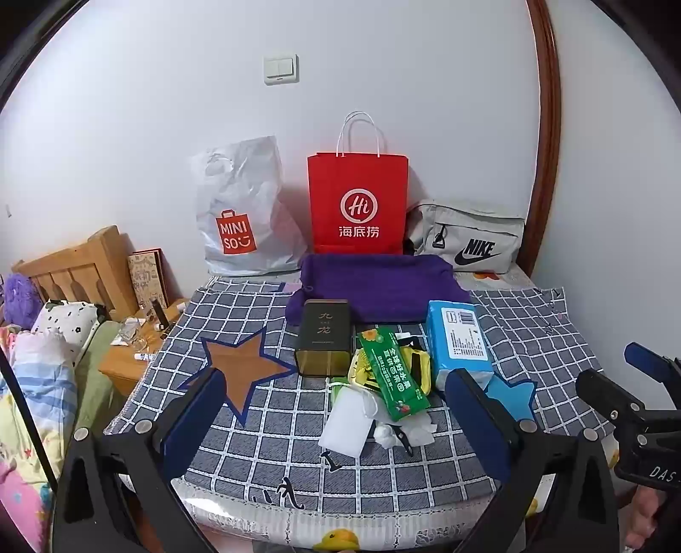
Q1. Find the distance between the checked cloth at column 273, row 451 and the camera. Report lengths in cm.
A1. 28.6 cm

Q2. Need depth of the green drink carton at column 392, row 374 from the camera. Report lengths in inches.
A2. 12.6 in

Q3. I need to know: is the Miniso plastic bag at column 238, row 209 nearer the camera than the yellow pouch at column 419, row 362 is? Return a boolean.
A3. false

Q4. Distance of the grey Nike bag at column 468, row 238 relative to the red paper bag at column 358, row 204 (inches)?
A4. 11.6 in

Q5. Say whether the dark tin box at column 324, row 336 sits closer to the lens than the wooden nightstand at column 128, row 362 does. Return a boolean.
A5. true

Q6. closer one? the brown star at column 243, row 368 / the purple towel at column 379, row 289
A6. the brown star

